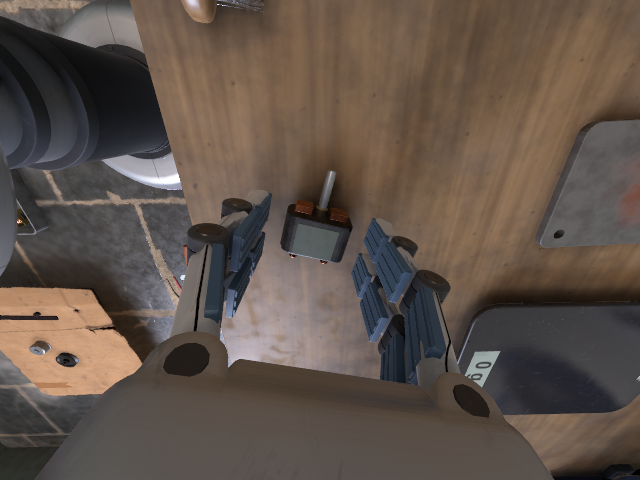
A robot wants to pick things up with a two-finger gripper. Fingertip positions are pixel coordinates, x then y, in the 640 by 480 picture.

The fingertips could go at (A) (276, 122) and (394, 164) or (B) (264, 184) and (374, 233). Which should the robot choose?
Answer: B

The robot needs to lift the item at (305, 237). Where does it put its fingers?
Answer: [[274, 196], [366, 221]]

